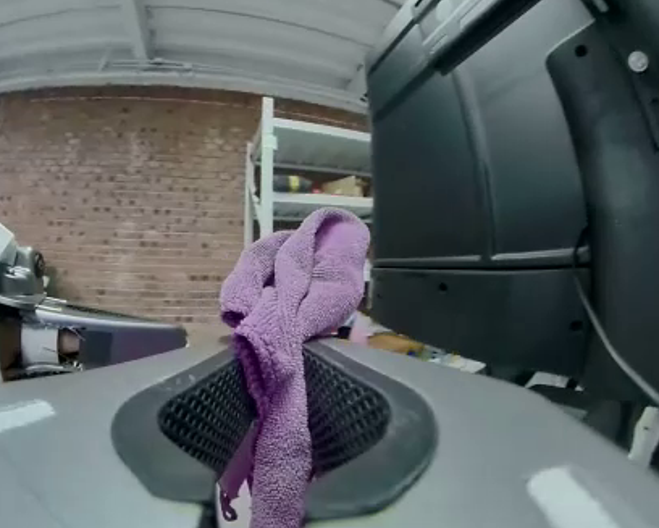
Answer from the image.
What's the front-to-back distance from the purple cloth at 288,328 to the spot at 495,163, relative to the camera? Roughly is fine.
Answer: 19 cm
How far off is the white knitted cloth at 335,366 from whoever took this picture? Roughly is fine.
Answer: not found
